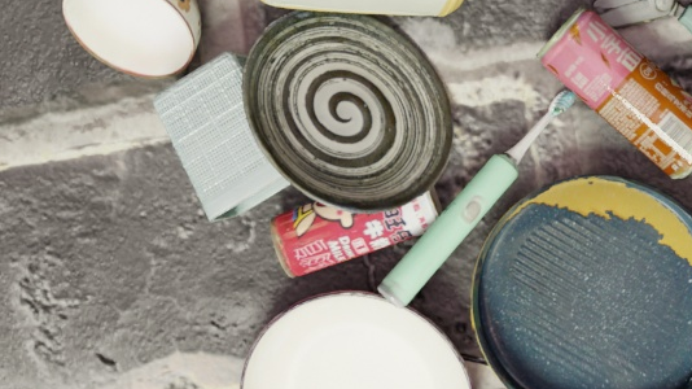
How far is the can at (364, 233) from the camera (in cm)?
96.2
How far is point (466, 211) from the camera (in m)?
0.919
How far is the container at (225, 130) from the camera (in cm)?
96.0
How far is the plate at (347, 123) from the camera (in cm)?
93.3
